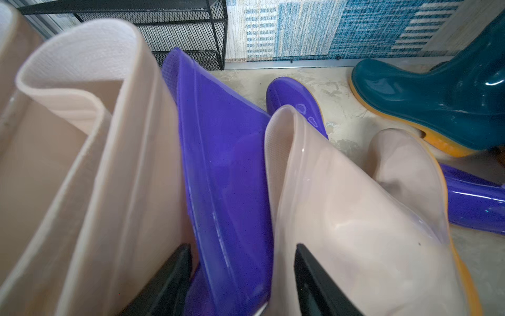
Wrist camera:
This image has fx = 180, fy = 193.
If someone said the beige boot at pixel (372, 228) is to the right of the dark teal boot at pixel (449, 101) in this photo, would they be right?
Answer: no
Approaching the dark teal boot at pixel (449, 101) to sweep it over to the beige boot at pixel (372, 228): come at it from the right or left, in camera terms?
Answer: right
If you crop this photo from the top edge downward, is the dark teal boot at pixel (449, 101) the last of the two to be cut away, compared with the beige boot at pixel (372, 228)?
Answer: no
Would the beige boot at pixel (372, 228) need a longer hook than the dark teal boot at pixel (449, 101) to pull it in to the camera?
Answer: no
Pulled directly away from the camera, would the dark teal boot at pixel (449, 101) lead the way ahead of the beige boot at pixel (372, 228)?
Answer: yes
